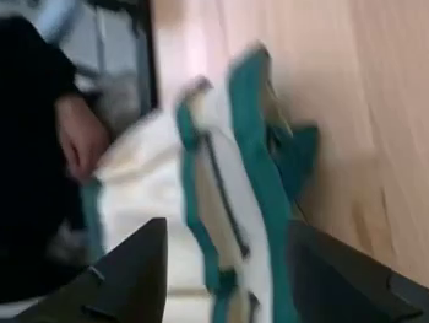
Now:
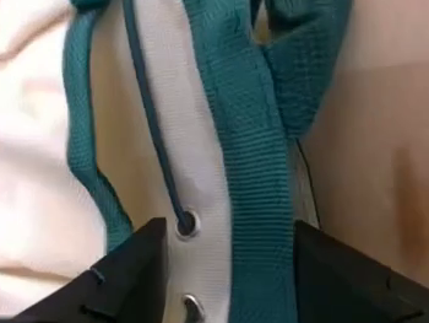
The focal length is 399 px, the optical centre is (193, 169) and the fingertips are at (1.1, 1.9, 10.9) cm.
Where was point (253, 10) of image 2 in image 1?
[268, 142]
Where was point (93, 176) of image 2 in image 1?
[196, 223]
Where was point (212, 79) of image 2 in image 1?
[252, 173]
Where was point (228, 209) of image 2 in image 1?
[266, 239]
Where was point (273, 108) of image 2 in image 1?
[282, 185]
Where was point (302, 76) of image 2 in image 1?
[292, 169]
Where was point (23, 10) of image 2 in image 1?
[155, 150]
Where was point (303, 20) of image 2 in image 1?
[289, 143]
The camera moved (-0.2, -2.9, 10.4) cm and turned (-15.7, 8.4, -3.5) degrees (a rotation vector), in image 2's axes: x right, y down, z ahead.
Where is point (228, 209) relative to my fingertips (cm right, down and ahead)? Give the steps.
Same point in image 1: (266, 239)
Lens distortion: small
Corrected for the turn = (266, 239) rotated by (15.7, -8.4, 3.5) degrees = (205, 131)
Parallax in y = 131 - 209 = -78 px
Pixels from centre = 131 - 169 = -38 px
Depth = (focal length * move down - pixels from centre * move ahead) / parallax = (399 * (-2.9) - (-38) * 10.4) / (-78) = (-1157.1 - (-395.2)) / (-78) = -761.9 / (-78) = 9.8 cm
Right of the camera = (x - centre x) * depth / focal length = (228 - 193) * 9.8 / 399 = 0.9 cm
Down from the camera = (y - centre y) * depth / focal length = (209 - 169) * 9.8 / 399 = 1.0 cm
From the fingertips = (right, down, depth) - fingertips = (0.9, 1.0, 9.8) - (1.1, 1.9, 10.9) = (-0.2, -0.9, -1.1) cm
If I closed now, would that point be between the fingertips? maybe
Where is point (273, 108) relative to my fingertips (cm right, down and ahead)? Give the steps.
Same point in image 1: (282, 185)
Lens distortion: small
Corrected for the turn = (282, 185) rotated by (15.7, -8.4, 3.5) degrees = (226, 78)
Parallax in x = 226 - 273 = -47 px
Pixels from centre = 226 - 193 = 33 px
Depth = (focal length * move right - pixels from centre * move ahead) / parallax = (399 * (-0.2) - 33 * 10.4) / (-47) = (-79.8 - 343.2) / (-47) = -423 / (-47) = 9.0 cm
Right of the camera = (x - centre x) * depth / focal length = (273 - 193) * 9.0 / 399 = 1.8 cm
Down from the camera = (y - centre y) * depth / focal length = (108 - 169) * 9.0 / 399 = -1.4 cm
From the fingertips = (right, down, depth) - fingertips = (1.8, -1.4, 9.0) - (1.1, 1.9, 10.9) = (0.7, -3.3, -1.9) cm
If I closed now, would that point be between the fingertips? no
